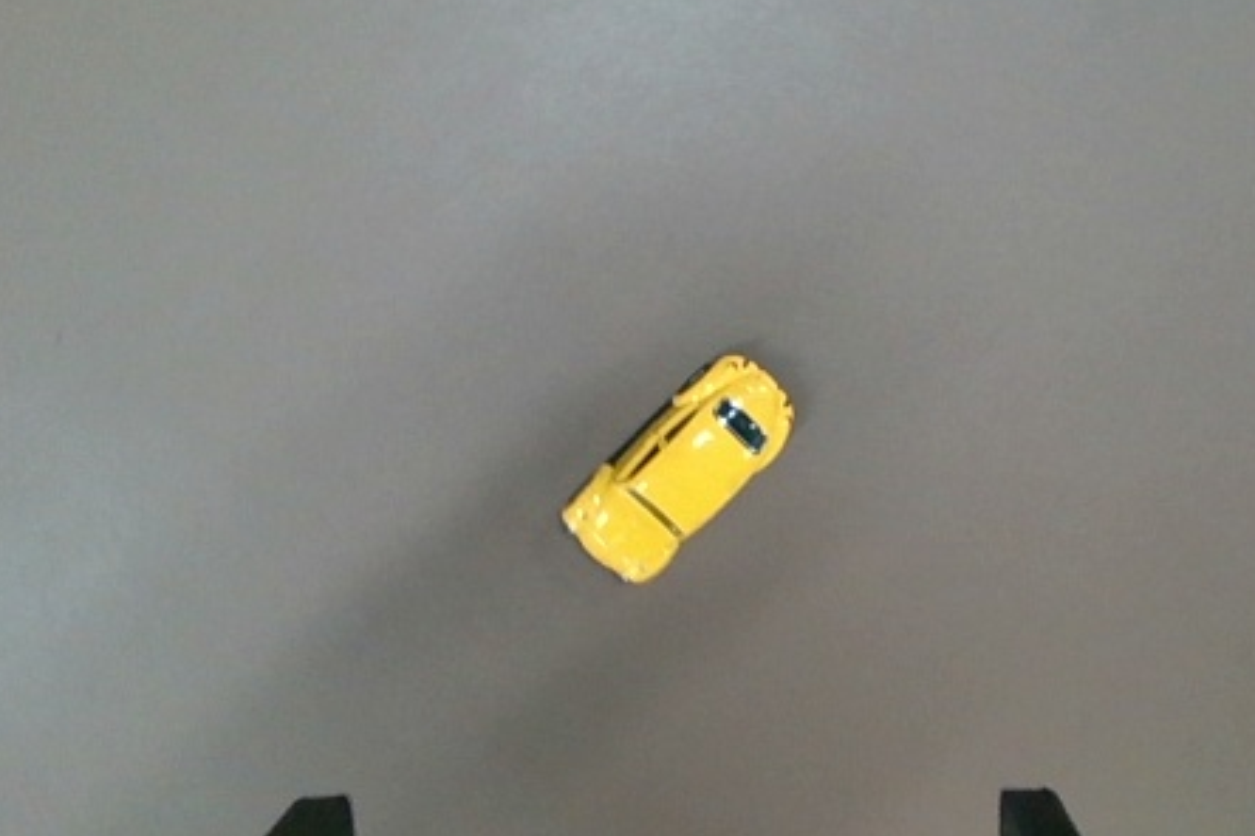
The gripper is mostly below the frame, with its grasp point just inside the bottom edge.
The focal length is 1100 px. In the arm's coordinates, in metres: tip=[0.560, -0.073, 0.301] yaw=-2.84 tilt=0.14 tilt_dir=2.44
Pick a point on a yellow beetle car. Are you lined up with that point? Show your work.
Yellow beetle car: at (722, 433)
Where the gripper would land: (665, 378)
Gap right in the picture ~ 0.022 m
Gap up in the picture ~ -0.017 m
Picture right, in the arm's axes = (cos(yaw), sin(yaw)) = (cos(-2.84), sin(-2.84)) = (-0.955, -0.297)
Picture up, in the arm's axes = (-sin(yaw), cos(yaw)) = (0.297, -0.955)
Move = gap right * picture right + gap up * picture up = 0.022 * (-0.955, -0.297) + (-0.017) * (0.297, -0.955) = (-0.026, 0.010) m
Target = tip + move = (0.560, -0.073) + (-0.026, 0.010) = (0.534, -0.063) m
Distance to move = sqrt((-0.026)**2 + 0.010**2) = 0.028 m
Lined up (within 0.02 m)? 0.028 >= 0.02, so no
